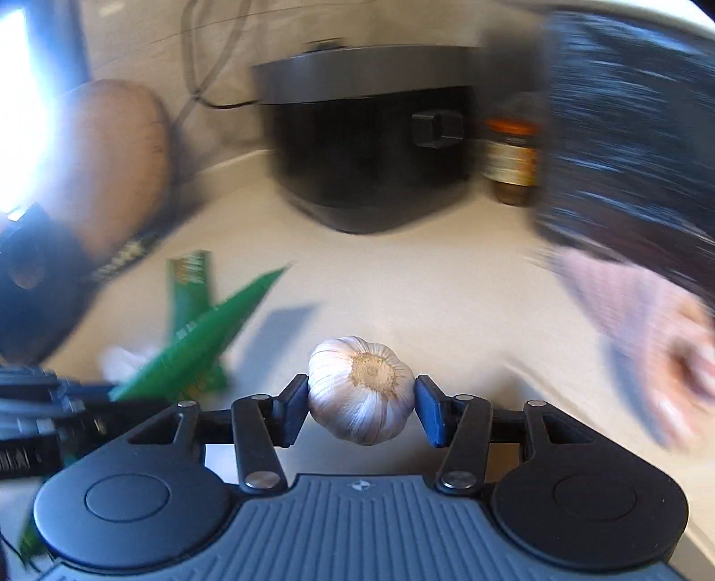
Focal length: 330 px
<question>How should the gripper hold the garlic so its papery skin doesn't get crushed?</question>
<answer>With a light, gentle squeeze</answer>
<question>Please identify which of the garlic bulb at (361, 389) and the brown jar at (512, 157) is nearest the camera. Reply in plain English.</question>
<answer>Depth-wise, of the garlic bulb at (361, 389) and the brown jar at (512, 157), the nearer is the garlic bulb.</answer>
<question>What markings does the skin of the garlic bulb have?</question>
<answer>The pale skin has faint purplish streaks running along it.</answer>
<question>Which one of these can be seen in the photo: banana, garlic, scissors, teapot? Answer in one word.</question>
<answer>Garlic</answer>
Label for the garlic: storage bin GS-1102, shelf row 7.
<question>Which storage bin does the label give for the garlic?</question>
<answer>Storage bin GS-1102</answer>
